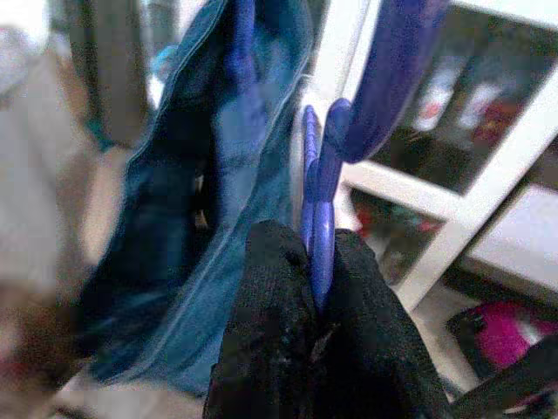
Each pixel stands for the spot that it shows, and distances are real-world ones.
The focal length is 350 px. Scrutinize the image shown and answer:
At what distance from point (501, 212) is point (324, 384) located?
2.633 ft

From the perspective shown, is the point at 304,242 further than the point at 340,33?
No

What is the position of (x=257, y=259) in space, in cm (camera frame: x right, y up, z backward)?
(-0.4, -1.1, -7.2)

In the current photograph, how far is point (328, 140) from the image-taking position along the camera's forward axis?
0.073 metres

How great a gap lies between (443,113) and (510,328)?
59.7 cm

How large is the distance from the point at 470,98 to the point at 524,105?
0.087 metres

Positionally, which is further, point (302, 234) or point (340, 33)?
point (340, 33)

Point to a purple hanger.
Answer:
[323,219]

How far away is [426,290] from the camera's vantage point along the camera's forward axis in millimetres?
924

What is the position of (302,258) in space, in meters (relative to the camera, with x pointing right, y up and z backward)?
(0.005, -0.011, -0.074)

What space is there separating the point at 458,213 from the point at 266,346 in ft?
2.645

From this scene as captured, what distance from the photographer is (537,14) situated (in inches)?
20.13

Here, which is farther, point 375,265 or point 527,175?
point 527,175

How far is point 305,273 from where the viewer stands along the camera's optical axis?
0.238ft

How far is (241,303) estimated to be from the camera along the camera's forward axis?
6.5 centimetres

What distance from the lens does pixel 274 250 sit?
74 millimetres

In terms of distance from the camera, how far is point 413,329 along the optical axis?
0.062 metres

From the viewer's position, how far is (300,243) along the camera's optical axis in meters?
0.079
